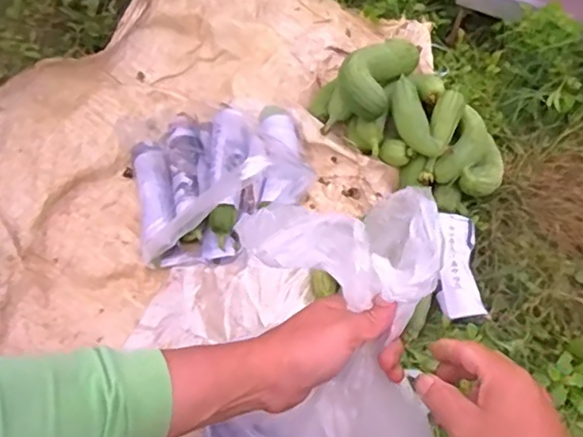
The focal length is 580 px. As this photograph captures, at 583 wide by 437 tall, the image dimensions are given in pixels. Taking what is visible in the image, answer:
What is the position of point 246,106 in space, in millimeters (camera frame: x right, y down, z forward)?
(-83, -206, 1074)

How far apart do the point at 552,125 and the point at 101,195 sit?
0.85 metres

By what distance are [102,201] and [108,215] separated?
1.20 inches

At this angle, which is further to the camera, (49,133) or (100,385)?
(49,133)

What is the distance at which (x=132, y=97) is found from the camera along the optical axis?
1129mm

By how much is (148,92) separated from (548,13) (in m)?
0.77

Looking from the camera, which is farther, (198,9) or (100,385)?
(198,9)

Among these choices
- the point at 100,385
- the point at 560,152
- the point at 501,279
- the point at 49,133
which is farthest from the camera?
the point at 560,152

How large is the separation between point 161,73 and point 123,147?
0.793 feet

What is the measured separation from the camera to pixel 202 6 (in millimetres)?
1190

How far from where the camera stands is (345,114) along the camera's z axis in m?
1.06

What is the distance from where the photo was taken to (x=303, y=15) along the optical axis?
51.38 inches

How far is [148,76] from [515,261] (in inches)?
31.68

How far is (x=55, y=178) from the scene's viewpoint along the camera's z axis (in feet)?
3.19

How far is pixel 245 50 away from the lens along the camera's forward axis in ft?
3.82

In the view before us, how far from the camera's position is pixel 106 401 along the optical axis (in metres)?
0.36

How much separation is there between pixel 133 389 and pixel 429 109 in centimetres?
79.1

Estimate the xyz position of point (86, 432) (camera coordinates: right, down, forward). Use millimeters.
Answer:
(-124, 129, 351)

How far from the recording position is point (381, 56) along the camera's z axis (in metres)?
1.03

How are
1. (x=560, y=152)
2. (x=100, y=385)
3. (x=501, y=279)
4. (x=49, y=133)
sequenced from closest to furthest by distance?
(x=100, y=385) → (x=501, y=279) → (x=49, y=133) → (x=560, y=152)

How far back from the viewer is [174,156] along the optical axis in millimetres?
977

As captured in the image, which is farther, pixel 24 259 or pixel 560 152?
pixel 560 152

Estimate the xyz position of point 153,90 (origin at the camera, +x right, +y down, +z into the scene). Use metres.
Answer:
(-0.276, -0.255, 1.164)
